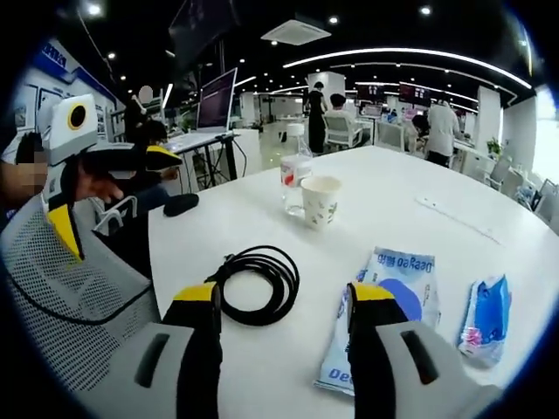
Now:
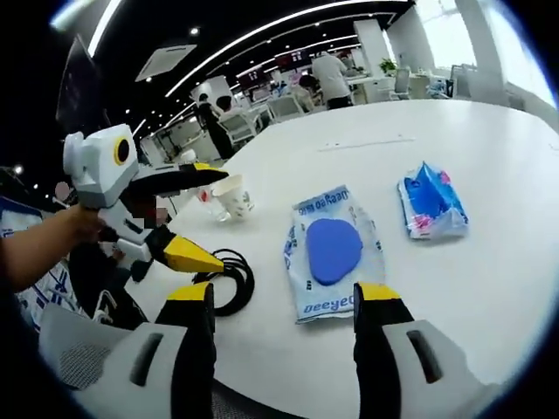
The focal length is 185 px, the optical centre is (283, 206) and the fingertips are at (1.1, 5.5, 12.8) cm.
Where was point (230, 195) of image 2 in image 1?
[318, 196]
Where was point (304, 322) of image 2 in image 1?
[323, 387]
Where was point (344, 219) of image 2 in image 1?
[416, 294]
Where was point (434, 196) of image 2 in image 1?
[495, 318]
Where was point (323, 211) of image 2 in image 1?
[401, 272]
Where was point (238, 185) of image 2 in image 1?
[331, 191]
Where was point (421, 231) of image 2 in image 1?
[468, 347]
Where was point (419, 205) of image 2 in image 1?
[479, 318]
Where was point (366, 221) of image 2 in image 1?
[434, 309]
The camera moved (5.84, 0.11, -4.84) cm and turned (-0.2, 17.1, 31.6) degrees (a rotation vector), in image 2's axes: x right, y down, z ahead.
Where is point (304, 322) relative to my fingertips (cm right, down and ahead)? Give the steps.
Match in image 1: (323, 387)
Lens distortion: too large to triangulate
Depth ≈ 16.1 cm
Right of the camera ≈ 2.1 cm
Down from the camera ≈ 11.8 cm
From the fingertips = (right, down, depth) - fingertips = (2.1, 11.8, 16.1) - (1.1, 5.5, 12.8) = (1.0, 6.3, 3.3) cm
Between the fingers? no
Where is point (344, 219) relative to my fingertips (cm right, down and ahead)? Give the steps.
Match in image 1: (416, 294)
Lens distortion: too large to triangulate
Depth ≈ 27.3 cm
Right of the camera ≈ 9.4 cm
Down from the camera ≈ 2.0 cm
From the fingertips = (right, down, depth) - fingertips = (9.4, 2.0, 27.3) - (1.1, 5.5, 12.8) = (8.3, -3.5, 14.5) cm
Between the fingers? no
